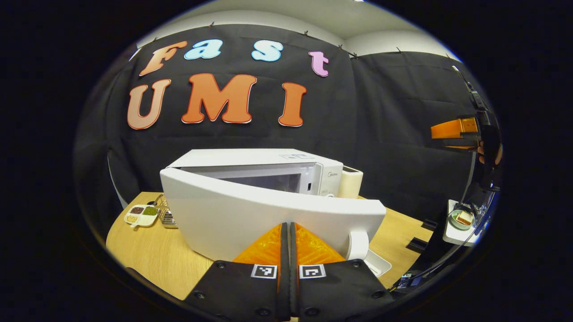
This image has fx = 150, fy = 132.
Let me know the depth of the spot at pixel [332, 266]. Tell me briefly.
Roughly 64 mm.
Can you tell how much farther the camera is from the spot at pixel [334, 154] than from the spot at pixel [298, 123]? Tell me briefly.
The spot at pixel [334, 154] is farther by 163 mm.
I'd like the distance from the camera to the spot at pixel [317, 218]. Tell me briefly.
Close to 140 mm.
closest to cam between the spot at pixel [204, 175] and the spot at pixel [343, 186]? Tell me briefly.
The spot at pixel [204, 175], I think.
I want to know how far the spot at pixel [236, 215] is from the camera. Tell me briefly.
157 mm or so.
